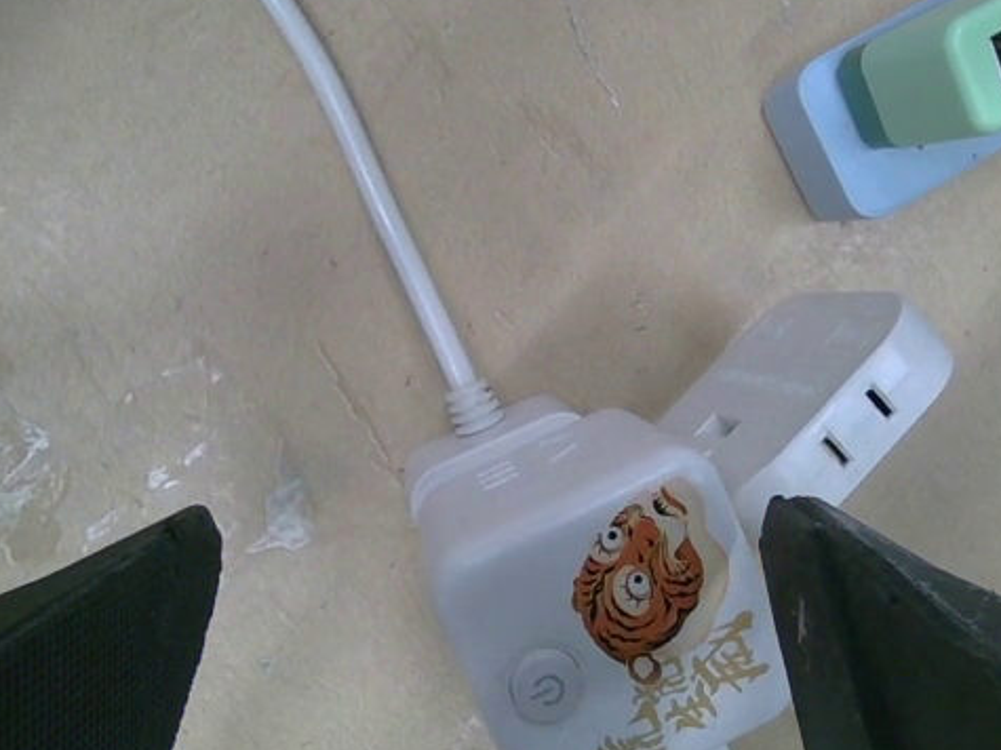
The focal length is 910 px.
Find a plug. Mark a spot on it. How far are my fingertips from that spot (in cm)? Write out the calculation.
Where the fingertips would meet: pixel (504, 512), depth ≈ 14.8 cm
Plug: pixel (586, 550), depth ≈ 15.7 cm
Forward = object depth − fingertip depth = 15.7 − 14.8 = 0.9 cm
Right of the fingertips ≈ 1.4 cm
Down from the fingertips ≈ 0.8 cm
Straight-line distance = √(forward² + right² + down²) = √(0.9² + 1.4² + 0.8²) = 1.8 cm
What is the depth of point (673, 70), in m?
0.248
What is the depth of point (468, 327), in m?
0.243
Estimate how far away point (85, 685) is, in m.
0.100
